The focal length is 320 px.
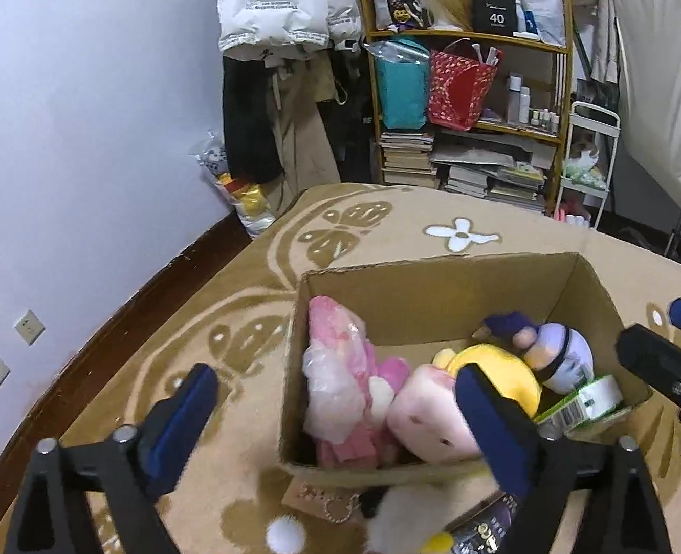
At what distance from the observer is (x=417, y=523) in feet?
0.54

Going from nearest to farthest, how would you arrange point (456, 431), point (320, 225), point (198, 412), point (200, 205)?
point (198, 412), point (456, 431), point (320, 225), point (200, 205)

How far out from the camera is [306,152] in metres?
1.11

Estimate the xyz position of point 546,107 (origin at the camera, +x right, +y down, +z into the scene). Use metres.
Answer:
(0.807, -0.663, 0.910)

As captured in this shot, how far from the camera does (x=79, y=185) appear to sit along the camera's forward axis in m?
0.70

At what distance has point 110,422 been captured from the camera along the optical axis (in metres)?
0.27

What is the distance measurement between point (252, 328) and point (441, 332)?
0.22m

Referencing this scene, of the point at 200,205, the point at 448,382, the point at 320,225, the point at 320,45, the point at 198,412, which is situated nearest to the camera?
the point at 198,412

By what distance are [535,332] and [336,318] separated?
16.6 centimetres

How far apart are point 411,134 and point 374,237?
2.438 ft

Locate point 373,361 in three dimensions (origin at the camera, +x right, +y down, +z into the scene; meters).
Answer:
(0.028, 0.069, 0.254)

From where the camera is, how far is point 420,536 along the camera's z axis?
6.25 inches

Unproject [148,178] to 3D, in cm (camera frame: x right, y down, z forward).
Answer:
(-67.4, -34.6, 92.2)

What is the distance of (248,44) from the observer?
0.62 meters

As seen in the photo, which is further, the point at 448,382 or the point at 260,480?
the point at 260,480

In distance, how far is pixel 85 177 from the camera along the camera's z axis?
2.326 ft

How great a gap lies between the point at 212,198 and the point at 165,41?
2.266ft

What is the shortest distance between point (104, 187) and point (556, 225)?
1206 millimetres

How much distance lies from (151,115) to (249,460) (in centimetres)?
110.2

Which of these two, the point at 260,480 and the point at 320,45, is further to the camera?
the point at 320,45

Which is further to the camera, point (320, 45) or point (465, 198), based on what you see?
point (320, 45)

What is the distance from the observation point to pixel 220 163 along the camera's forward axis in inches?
40.65

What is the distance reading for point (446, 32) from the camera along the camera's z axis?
748mm
